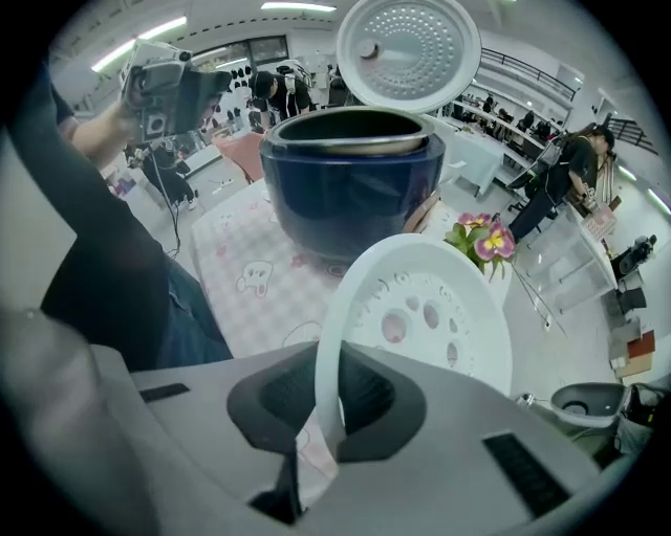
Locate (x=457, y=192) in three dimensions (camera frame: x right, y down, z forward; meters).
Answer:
(1.379, -0.830, 1.425)

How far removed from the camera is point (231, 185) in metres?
1.969

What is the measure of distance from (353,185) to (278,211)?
4.64 inches

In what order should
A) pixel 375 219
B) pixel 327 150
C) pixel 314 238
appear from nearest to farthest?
pixel 327 150, pixel 375 219, pixel 314 238

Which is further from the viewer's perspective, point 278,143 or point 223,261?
point 223,261

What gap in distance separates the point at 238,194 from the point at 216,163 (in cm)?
358.1

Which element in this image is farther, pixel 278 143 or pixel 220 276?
pixel 220 276

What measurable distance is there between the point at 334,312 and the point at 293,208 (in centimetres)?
13.4

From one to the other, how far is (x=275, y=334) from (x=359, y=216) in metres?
0.233

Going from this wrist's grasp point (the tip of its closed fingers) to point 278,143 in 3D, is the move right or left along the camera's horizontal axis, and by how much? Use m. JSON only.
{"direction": "left", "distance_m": 0.055}

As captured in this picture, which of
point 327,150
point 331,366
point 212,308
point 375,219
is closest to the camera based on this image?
point 331,366

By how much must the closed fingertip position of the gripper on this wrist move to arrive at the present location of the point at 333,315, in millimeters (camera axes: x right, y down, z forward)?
(6, -19, -3)

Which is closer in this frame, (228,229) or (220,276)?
(220,276)

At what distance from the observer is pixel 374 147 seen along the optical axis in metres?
0.121

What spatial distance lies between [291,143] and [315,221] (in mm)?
87

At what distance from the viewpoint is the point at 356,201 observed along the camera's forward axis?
0.150 meters

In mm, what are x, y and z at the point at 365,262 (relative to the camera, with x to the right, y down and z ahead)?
(23, -3, 121)

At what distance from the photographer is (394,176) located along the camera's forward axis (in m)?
0.131

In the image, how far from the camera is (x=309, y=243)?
0.214 m

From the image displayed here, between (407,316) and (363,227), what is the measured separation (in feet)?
0.342

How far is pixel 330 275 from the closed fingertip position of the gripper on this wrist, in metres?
0.201

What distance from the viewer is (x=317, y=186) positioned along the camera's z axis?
145 mm

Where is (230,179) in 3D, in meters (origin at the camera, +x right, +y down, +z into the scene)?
(-1.681, -1.383, 2.080)

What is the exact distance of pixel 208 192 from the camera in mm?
1957

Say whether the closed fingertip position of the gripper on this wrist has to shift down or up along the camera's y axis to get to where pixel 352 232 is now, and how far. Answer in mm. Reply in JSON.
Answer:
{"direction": "up", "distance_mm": 91}

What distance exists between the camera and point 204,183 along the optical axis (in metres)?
2.130

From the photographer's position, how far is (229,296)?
28.5 centimetres
